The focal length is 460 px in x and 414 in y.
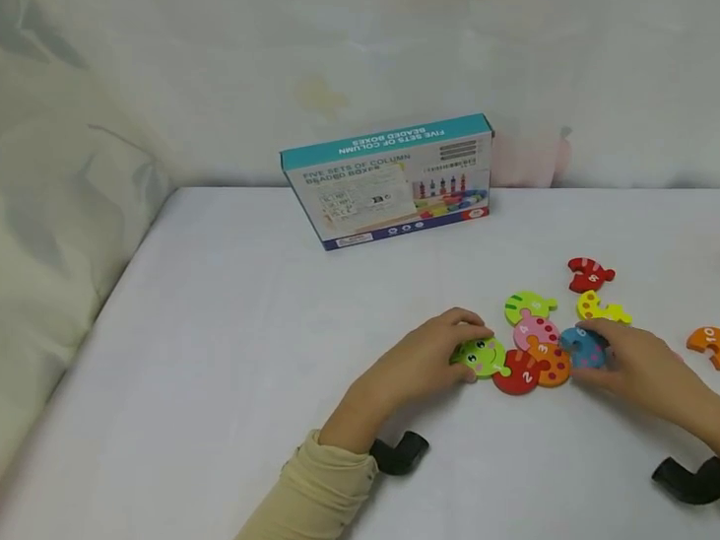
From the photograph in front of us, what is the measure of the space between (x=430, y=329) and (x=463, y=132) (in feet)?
0.77

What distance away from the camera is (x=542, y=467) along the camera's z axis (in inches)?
16.52

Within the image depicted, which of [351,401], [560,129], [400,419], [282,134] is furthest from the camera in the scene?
[282,134]

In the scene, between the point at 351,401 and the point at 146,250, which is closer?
the point at 351,401

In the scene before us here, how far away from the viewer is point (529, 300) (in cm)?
51.6

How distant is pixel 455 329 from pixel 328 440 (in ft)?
0.52

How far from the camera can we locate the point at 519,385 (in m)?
0.47

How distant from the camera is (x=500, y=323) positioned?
0.51 m

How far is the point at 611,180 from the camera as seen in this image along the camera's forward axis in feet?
1.98

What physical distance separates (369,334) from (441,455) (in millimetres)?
175

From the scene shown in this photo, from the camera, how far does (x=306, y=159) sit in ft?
1.62

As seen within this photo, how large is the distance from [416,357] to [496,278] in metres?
0.18

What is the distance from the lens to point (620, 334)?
399 millimetres

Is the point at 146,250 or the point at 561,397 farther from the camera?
the point at 146,250

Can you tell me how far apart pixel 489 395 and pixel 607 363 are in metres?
0.13

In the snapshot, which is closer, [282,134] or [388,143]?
[388,143]

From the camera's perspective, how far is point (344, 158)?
49.1 cm

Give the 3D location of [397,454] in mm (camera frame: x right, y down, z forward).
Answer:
(35, 183, 431)

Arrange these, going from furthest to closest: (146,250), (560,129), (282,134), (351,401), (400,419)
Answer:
(146,250) > (282,134) > (560,129) > (400,419) > (351,401)

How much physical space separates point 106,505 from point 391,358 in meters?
0.30

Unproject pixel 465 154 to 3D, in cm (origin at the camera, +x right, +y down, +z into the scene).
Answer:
(11.7, -14.3, 49.8)

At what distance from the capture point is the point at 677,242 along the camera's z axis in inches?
20.78

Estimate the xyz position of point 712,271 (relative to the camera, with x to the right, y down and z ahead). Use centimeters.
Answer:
(42.4, 0.5, 49.1)
